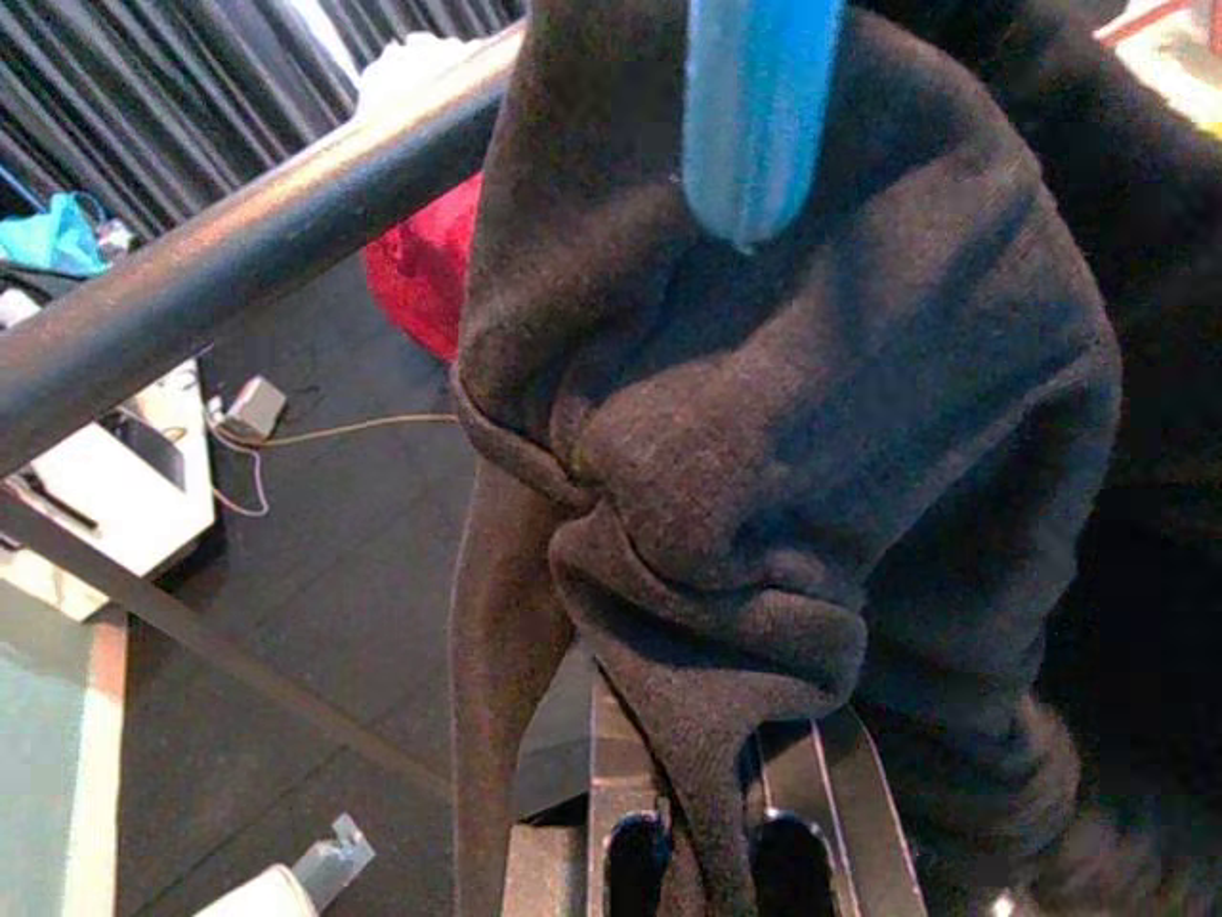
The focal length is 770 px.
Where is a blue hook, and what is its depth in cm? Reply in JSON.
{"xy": [760, 94], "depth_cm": 6.0}
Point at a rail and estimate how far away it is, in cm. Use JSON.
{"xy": [247, 239], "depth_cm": 14.7}
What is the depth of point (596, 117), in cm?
6.8
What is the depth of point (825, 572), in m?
0.07
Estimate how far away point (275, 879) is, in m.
0.82
